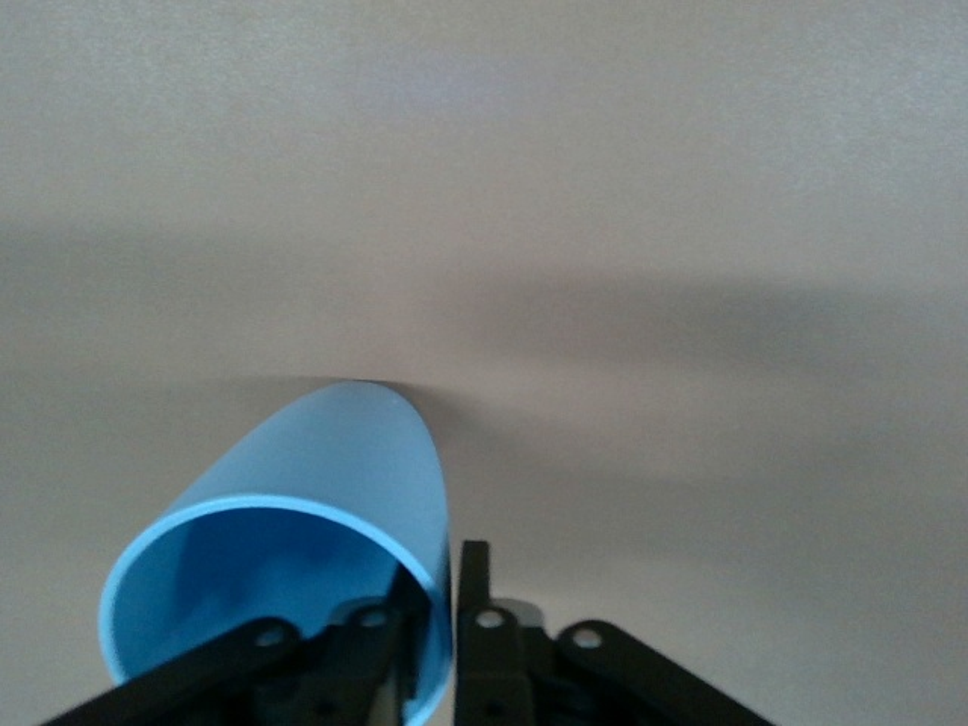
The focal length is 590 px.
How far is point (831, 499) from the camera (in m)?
0.23
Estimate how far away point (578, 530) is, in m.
0.24
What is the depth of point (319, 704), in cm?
8.7
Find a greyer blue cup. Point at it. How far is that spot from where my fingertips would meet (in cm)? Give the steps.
Where the fingertips would meet: at (449, 578), depth ≈ 16.4 cm
Greyer blue cup: at (300, 525), depth ≈ 20.2 cm
Forward = object depth − fingertip depth = 20.2 − 16.4 = 3.8 cm
Right of the fingertips ≈ -5.4 cm
Down from the fingertips ≈ -0.4 cm
Straight-line distance = √(forward² + right² + down²) = √(3.8² + (-5.4)² + (-0.4)²) = 6.6 cm
